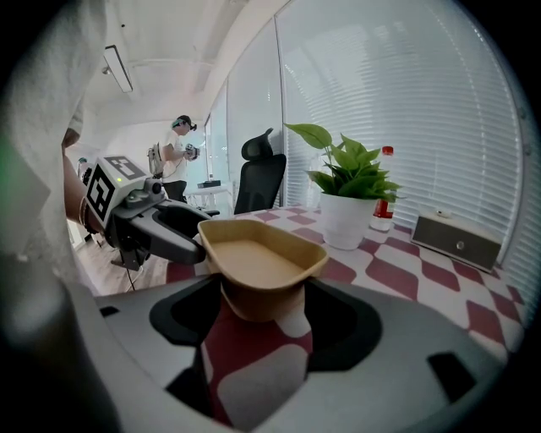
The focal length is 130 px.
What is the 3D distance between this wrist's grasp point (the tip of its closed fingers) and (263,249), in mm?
52

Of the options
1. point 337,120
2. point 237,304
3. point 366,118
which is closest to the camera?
point 237,304

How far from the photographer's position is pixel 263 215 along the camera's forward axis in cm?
44.0

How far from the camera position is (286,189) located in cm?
81.2

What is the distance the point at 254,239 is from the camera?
173 mm

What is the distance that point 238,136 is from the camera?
1215 millimetres

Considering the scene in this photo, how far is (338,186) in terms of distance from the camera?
20.1 cm

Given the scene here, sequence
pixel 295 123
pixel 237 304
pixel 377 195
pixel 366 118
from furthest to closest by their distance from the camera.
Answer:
pixel 295 123 → pixel 366 118 → pixel 377 195 → pixel 237 304

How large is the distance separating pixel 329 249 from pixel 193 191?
4.823 feet

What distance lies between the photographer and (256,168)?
0.85 m

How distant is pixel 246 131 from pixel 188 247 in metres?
1.27

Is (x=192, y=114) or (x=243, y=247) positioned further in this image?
(x=192, y=114)

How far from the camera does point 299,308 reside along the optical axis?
0.401ft

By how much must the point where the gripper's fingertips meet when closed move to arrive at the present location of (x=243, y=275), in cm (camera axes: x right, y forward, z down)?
(-1.3, 1.2, 0.5)

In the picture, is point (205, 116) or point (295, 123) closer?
point (295, 123)

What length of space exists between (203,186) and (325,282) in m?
1.80

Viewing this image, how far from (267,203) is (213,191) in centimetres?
91.4

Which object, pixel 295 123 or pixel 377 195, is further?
pixel 295 123

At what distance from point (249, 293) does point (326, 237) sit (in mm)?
207

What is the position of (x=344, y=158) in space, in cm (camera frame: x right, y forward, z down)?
(12.3, 16.9, -8.9)

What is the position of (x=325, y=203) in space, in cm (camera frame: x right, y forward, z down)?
(10.6, 20.7, -2.2)

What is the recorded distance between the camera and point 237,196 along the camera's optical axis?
1.20 m

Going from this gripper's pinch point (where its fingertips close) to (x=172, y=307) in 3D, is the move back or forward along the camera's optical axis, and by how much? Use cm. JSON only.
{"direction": "back", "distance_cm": 6.5}

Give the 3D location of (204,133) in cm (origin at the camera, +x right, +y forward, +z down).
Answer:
(-153.4, 274.3, -211.5)

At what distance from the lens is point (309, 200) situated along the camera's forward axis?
0.53 m

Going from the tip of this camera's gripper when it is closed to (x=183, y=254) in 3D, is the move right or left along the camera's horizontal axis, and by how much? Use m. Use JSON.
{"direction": "left", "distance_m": 0.073}

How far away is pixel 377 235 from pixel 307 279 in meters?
0.30
